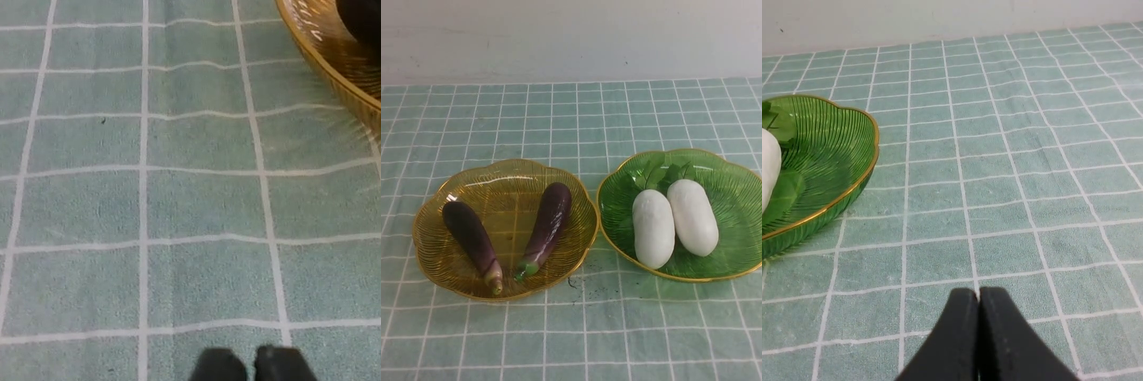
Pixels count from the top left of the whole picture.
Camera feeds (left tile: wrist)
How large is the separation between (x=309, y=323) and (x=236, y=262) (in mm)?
36

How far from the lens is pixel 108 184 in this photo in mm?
329

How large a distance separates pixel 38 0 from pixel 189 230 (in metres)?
0.191

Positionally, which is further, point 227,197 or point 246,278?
point 227,197

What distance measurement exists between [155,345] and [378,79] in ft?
0.578

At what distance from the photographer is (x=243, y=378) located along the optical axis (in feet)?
0.348

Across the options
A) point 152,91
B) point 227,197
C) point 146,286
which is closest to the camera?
point 146,286

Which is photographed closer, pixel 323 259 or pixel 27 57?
pixel 323 259

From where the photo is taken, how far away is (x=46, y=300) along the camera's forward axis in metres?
0.286

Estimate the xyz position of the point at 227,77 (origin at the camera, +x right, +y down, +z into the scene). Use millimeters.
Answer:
(17, -52, 384)

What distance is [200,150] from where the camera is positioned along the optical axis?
34.5 centimetres

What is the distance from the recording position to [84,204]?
321 mm

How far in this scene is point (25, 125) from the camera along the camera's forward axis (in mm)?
360

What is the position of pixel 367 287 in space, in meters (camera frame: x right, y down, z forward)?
(0.061, 0.034, 0.286)

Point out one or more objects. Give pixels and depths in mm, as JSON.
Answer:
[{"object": "amber plate", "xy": [379, 128], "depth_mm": 329}]

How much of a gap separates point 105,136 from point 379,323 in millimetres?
142

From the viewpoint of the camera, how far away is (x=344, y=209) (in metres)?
0.316

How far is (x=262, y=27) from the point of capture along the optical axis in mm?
418
